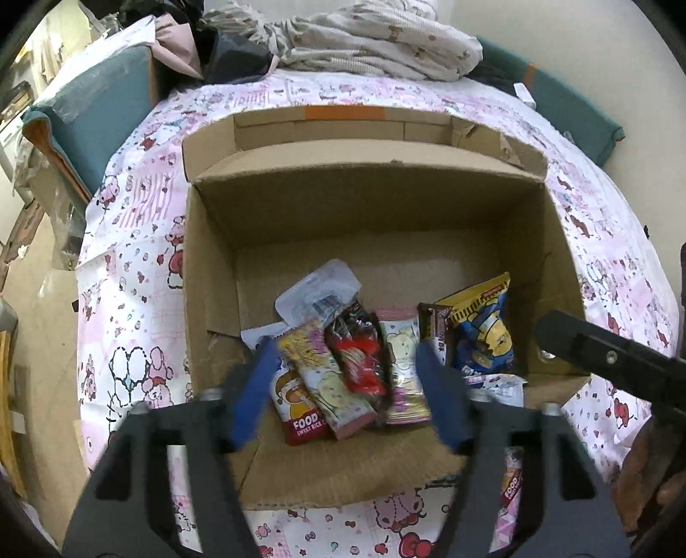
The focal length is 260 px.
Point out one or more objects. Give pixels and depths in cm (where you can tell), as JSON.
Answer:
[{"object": "open cardboard box", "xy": [215, 274], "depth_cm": 15.8}, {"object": "pale cartoon packet", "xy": [402, 369], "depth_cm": 18.9}, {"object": "rumpled blanket", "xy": [377, 43]}, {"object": "bed", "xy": [128, 239], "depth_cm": 26.2}, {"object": "teal cushion", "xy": [90, 111]}, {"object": "blue-and-yellow bag", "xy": [484, 334], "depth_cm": 19.7}]

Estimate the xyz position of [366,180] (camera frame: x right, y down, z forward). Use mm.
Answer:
(14, -60, 161)

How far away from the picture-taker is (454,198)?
196mm

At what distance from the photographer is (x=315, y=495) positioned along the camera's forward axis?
0.102 meters

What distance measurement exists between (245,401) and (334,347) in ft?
0.405

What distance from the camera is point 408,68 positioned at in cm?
66.6

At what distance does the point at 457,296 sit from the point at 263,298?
170 millimetres

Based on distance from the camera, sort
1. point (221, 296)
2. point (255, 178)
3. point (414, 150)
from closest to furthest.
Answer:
point (255, 178)
point (221, 296)
point (414, 150)

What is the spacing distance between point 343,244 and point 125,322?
0.816ft

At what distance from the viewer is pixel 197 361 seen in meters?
0.110

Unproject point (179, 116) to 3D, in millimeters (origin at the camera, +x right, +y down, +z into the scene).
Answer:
(-370, -357, 427)

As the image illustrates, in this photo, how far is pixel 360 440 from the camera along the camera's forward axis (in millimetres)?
177

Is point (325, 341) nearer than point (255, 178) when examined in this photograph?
No

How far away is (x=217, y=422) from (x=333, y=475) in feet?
0.332

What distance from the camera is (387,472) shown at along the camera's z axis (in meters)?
0.120

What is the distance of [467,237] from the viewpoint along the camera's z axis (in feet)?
0.857

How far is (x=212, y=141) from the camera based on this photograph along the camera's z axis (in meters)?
0.174
